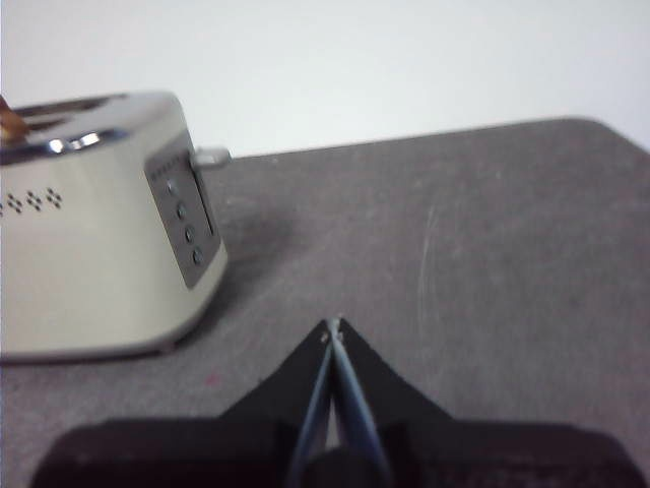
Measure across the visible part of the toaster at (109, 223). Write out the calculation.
Physical size ≈ 20.2 cm
Edges: (104, 96), (115, 354)
Apparent size = sqrt((115 - 104)^2 + (354 - 96)^2) = 258 px
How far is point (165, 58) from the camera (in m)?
0.730
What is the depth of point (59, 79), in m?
0.759
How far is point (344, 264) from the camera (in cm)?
44.5
